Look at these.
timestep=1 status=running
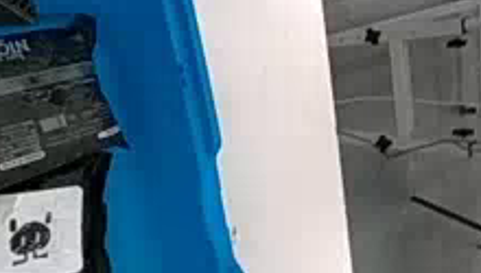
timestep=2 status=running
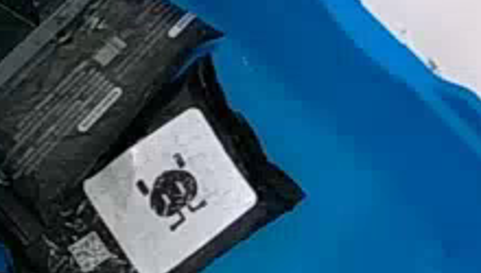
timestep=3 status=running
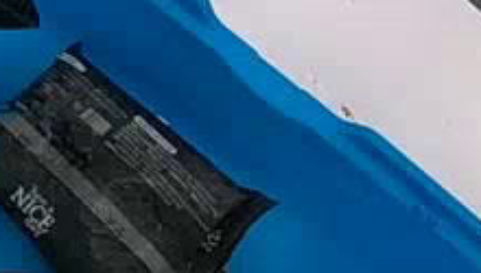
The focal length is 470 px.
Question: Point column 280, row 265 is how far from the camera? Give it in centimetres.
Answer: 25.6 centimeters

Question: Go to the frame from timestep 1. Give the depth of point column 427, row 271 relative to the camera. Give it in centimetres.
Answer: 209.8 centimeters

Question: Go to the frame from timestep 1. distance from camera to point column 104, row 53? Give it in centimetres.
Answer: 30.7 centimeters

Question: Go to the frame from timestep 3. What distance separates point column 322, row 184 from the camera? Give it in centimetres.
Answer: 23.3 centimeters

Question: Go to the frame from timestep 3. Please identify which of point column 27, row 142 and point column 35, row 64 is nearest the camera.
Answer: Point column 27, row 142

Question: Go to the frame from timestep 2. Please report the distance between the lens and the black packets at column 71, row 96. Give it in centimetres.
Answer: 18.9 centimeters

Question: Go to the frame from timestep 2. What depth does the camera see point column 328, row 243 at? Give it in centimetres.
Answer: 26.3 centimeters

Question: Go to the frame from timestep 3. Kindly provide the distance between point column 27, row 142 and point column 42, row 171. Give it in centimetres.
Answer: 1.4 centimeters

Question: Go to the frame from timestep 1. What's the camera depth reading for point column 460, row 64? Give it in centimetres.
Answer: 203.1 centimeters

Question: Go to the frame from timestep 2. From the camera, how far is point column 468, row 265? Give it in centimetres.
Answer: 26.8 centimeters

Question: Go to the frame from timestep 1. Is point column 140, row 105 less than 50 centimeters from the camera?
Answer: Yes

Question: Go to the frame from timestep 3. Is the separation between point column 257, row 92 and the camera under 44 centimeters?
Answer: Yes

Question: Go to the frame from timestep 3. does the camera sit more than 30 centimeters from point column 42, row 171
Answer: No

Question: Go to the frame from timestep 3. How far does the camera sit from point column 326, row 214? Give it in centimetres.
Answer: 24.9 centimeters

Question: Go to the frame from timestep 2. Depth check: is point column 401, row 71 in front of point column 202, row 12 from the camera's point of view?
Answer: Yes

